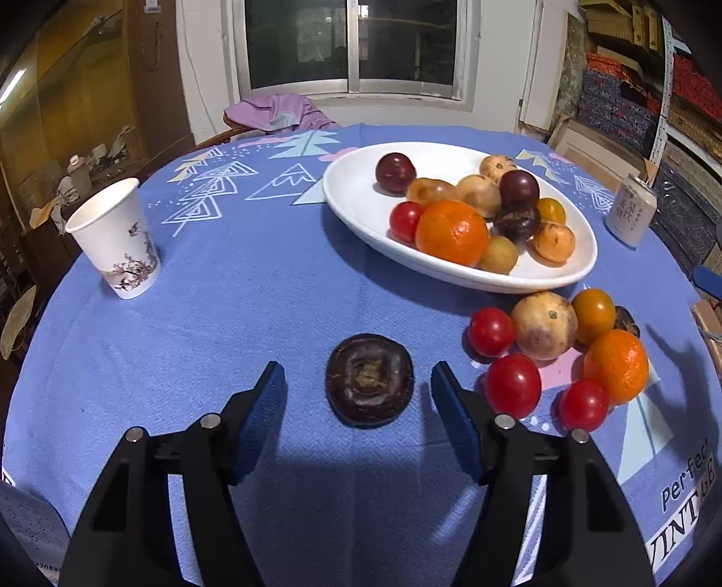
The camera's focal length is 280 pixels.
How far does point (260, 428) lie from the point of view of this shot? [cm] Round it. Its depth is about 9cm.
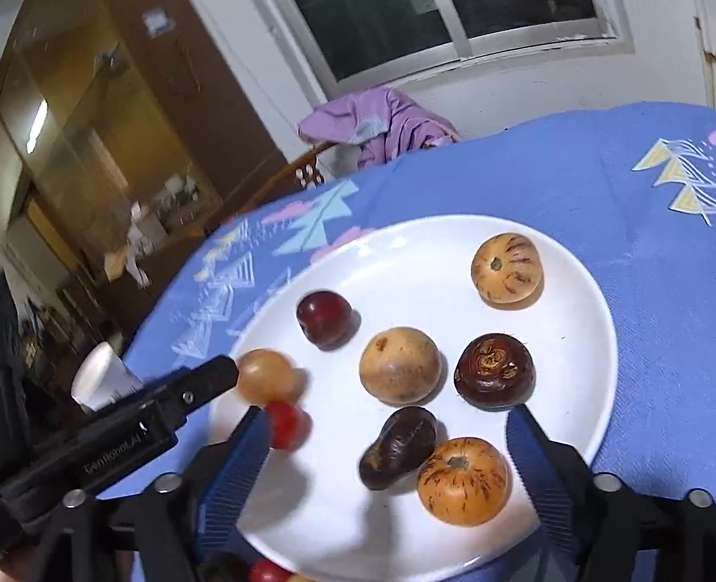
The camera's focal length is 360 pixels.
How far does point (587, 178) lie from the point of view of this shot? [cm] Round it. Its depth is about 28cm.
